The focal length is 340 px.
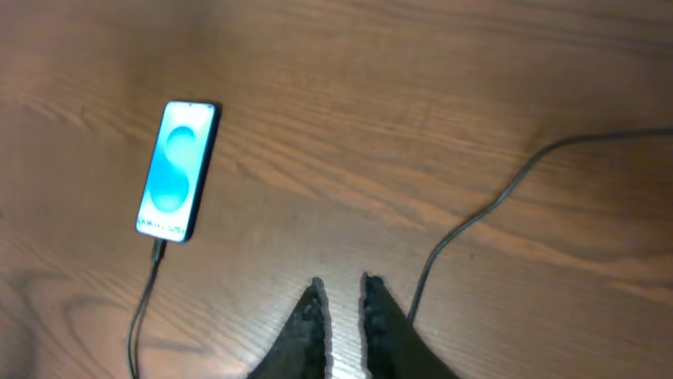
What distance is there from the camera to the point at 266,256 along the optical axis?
34.2 centimetres

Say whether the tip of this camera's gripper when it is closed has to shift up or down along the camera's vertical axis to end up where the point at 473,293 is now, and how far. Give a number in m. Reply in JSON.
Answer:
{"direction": "down", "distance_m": 0.053}

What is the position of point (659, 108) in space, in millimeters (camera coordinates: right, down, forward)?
(258, -62, 267)

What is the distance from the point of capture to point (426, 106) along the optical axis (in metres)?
0.321

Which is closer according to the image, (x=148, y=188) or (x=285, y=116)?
(x=285, y=116)

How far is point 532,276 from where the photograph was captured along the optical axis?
27.4 centimetres

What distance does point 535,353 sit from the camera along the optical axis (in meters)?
0.264

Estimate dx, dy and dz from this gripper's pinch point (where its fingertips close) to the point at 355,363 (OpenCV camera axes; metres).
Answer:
(0.020, 0.121, 0.207)

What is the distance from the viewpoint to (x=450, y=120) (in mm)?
313

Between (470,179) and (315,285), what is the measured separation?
17.0 centimetres

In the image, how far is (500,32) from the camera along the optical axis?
313 millimetres

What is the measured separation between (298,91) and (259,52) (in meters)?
0.073

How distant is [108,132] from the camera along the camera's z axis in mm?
433

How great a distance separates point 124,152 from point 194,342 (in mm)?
244

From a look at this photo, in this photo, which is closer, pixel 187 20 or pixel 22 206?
pixel 187 20

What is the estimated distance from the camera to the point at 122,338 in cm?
37.6

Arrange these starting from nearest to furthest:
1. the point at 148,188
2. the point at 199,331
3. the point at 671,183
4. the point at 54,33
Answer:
the point at 671,183 < the point at 199,331 < the point at 148,188 < the point at 54,33

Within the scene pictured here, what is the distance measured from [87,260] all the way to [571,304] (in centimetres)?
50.3

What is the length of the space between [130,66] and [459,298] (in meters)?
0.472

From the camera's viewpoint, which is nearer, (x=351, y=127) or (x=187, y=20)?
(x=351, y=127)

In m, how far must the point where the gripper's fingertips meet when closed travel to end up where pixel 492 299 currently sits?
0.233

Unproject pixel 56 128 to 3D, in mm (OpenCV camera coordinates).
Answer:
(-379, -81, 462)

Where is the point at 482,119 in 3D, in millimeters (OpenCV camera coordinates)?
(133, -61, 305)

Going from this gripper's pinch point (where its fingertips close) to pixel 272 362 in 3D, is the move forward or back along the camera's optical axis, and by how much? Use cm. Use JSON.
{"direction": "back", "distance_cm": 3.3}

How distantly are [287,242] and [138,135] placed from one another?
24.1 centimetres

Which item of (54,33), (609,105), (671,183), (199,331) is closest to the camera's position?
(671,183)

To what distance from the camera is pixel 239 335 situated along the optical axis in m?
0.337
